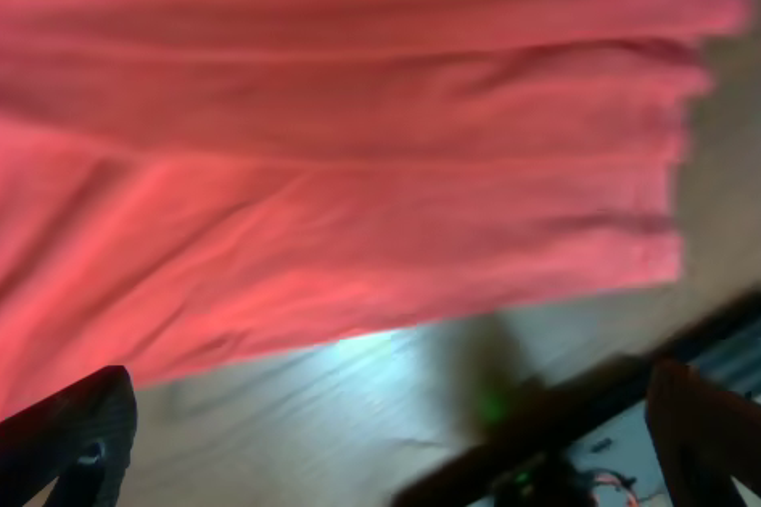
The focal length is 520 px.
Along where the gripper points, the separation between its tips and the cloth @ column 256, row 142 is one hundred ninety-seven millimetres.
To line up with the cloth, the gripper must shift left.
